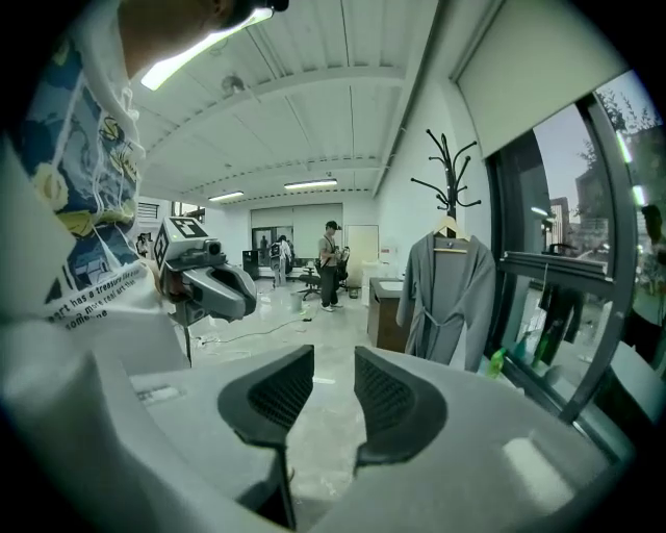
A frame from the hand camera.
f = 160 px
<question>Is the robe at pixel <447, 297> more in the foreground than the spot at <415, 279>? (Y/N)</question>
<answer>Y.</answer>
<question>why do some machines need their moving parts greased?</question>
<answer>grease cuts down friction and wear so the parts move smoothly and last longer.</answer>
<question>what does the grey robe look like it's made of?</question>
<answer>it looks like it's made of soft fabric.</answer>
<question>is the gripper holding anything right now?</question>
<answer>no, its two black fingers are open with nothing between them.</answer>
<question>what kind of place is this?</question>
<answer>it's a bright indoor room with white walls, a shiny floor and big windows, like an office or workshop.</answer>
